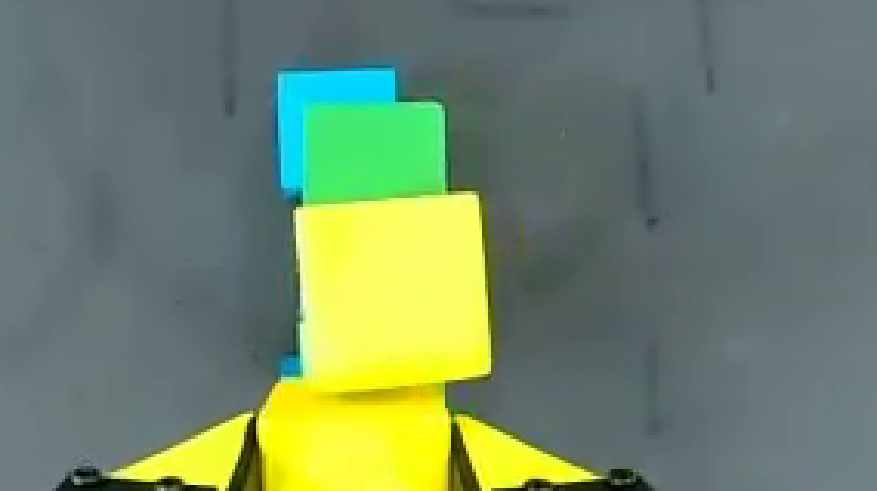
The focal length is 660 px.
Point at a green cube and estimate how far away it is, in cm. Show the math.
Location: (369, 149)
Endpoints: (307, 152), (443, 152)
Size in pixels = 443 - 307 = 136 px
Physical size ≈ 2.8 cm
Depth = focal length × physical size / size in pixels = 660 × 2.8 / 136 = 13.6 cm
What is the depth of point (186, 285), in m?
0.185
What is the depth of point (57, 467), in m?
0.176
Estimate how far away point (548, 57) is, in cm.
20.2
